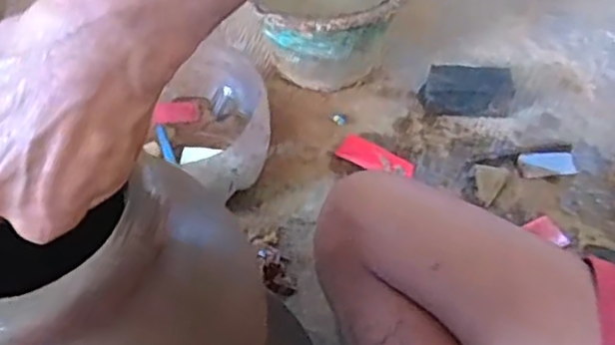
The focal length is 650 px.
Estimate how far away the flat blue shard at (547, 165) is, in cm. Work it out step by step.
Edge pixels: (517, 166), (574, 162)
Real size ≈ 7.8 cm
Apparent size = √((574 − 517)² + (166 − 162)²) = 57 px
Distance from the camera = focal length × real size / apparent size = 650 × 7.8 / 57 = 88.9 cm
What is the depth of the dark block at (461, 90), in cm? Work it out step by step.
Edge pixels: (420, 88), (514, 93)
Real size ≈ 13.6 cm
Apparent size = √((514 − 420)² + (93 − 88)²) = 94 px
Distance from the camera = focal length × real size / apparent size = 650 × 13.6 / 94 = 94.0 cm
